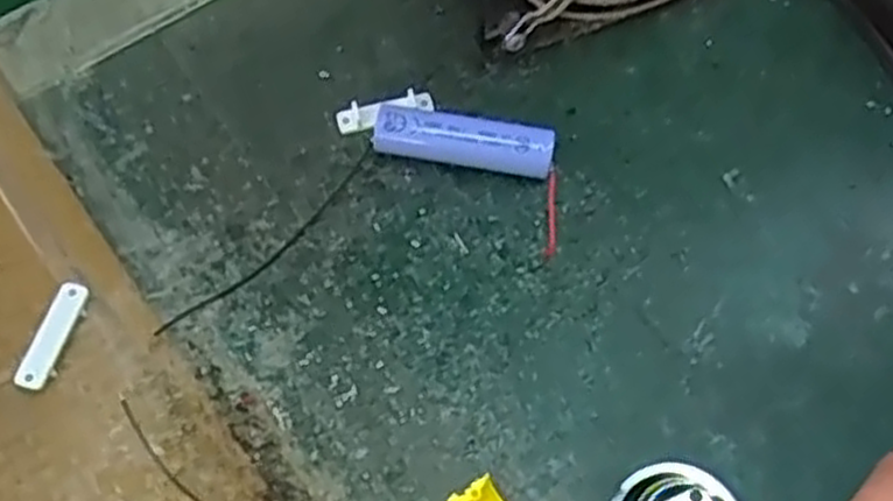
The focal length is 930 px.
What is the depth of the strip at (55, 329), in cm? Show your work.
Edge pixels: (78, 283), (25, 389)
Actual span ≈ 3.8 cm
Span in pixels = √((78 − 25)² + (389 − 283)²) = 119 px
Depth = focal length × actual span ÷ span in pixels = 930 × 3.8 ÷ 119 = 29.7 cm
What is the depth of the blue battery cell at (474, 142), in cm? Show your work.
Edge pixels: (373, 125), (553, 156)
Actual span ≈ 6.5 cm
Span in pixels = √((553 − 373)² + (156 − 125)²) = 183 px
Depth = focal length × actual span ÷ span in pixels = 930 × 6.5 ÷ 183 = 33.0 cm
